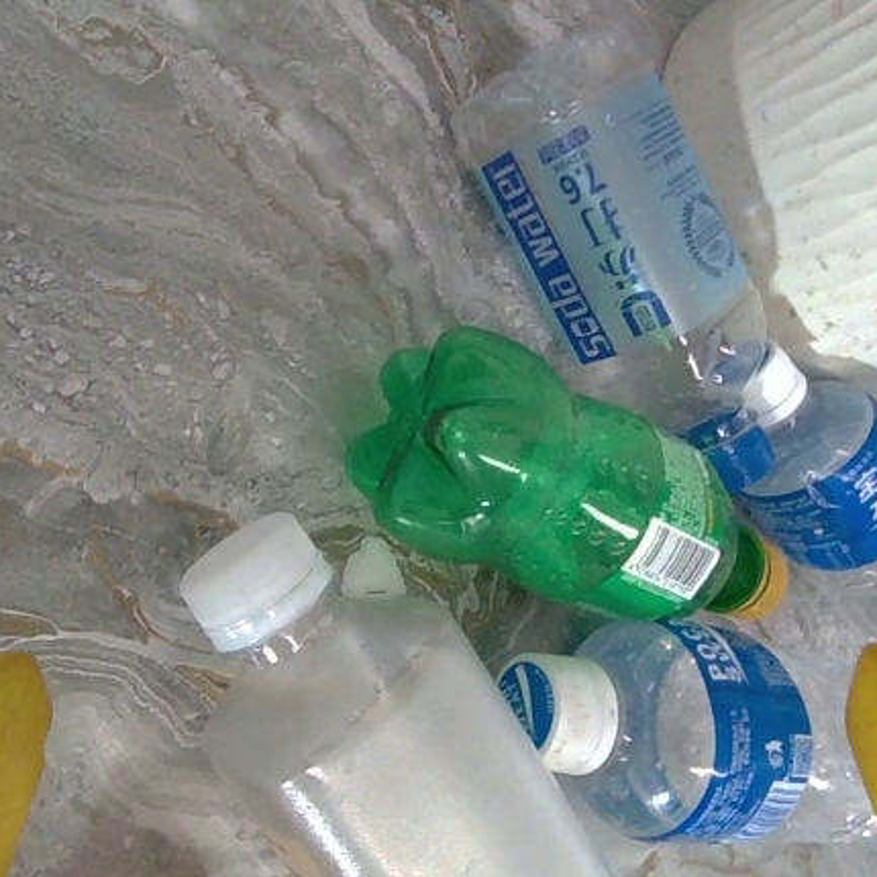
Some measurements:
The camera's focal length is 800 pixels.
Q: If someone at the camera is told to take the rightmost of the two, which do they pick, the white-capped bottle @ [366, 737] or the green bottle @ [514, 474]?
1) the white-capped bottle
2) the green bottle
A: 2)
Q: If the white-capped bottle @ [366, 737] and the green bottle @ [514, 474] got mixed up and traded places, where would the white-capped bottle @ [366, 737] sit relative to the green bottle @ [514, 474] afterward, left or right?
1) left
2) right
A: 2)
